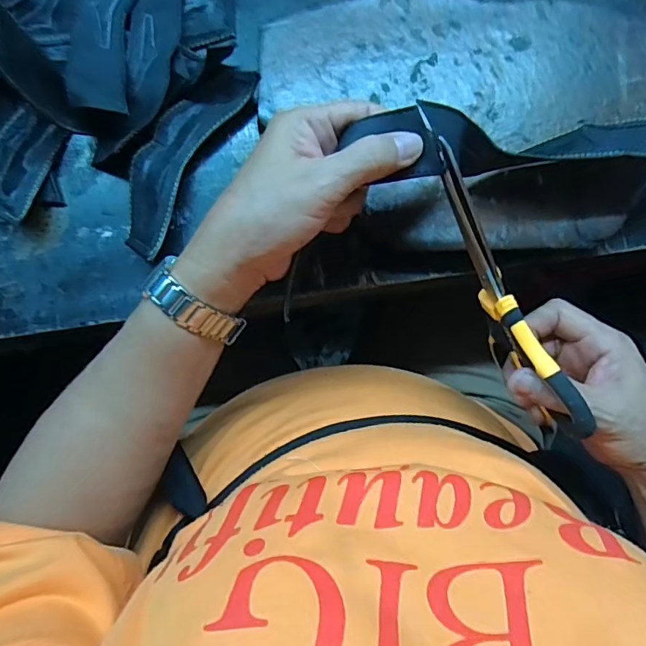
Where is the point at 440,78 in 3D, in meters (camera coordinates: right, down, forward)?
(0.078, -0.162, 0.325)

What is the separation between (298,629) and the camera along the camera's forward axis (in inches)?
6.67

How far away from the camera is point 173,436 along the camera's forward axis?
0.29 meters

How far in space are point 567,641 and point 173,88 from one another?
34.6 cm

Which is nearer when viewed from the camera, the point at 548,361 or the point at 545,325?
the point at 548,361

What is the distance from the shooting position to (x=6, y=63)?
25.6 cm

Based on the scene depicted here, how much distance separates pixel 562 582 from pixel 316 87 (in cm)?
30.2

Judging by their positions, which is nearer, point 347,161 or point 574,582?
point 574,582

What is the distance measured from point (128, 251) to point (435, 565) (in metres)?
0.26

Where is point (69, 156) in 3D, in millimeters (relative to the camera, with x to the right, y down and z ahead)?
(-168, -109, 317)

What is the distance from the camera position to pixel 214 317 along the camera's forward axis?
25.9 centimetres

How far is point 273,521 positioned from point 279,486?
2.6cm

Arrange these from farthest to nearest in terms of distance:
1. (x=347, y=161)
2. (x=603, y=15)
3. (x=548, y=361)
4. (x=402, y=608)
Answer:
(x=603, y=15) > (x=548, y=361) > (x=347, y=161) > (x=402, y=608)

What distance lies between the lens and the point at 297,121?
247mm

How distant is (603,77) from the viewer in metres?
0.34

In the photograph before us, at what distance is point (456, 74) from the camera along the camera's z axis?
1.072 ft

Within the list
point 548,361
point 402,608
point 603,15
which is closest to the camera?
point 402,608

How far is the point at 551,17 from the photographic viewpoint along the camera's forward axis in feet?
1.10

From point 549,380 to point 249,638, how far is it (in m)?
0.20

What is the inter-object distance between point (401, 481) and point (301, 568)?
6.6 cm

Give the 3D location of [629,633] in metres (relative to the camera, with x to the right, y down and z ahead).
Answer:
(0.109, 0.111, 0.174)

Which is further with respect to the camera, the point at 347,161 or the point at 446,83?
the point at 446,83

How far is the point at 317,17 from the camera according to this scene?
1.053ft
